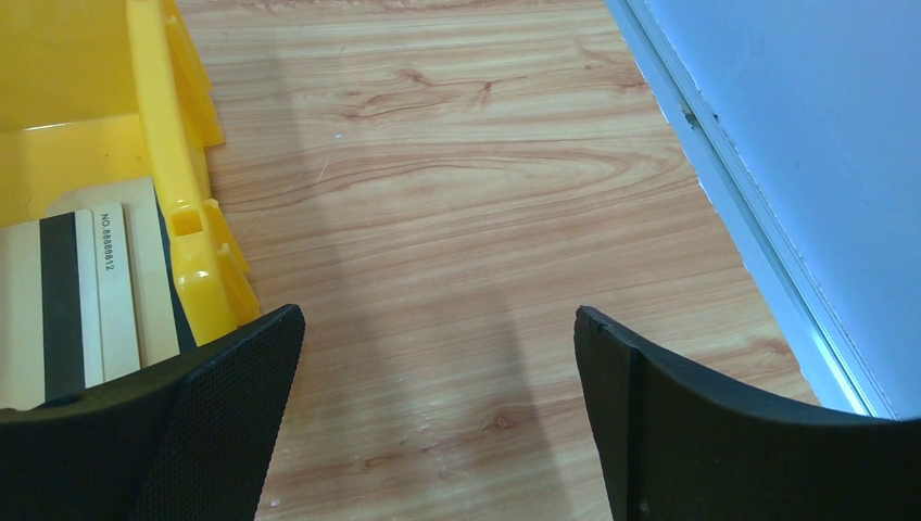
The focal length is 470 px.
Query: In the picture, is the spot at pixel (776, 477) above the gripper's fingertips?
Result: no
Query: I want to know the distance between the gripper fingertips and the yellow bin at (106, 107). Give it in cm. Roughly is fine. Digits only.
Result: 19
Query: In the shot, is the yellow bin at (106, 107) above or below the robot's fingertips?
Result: above
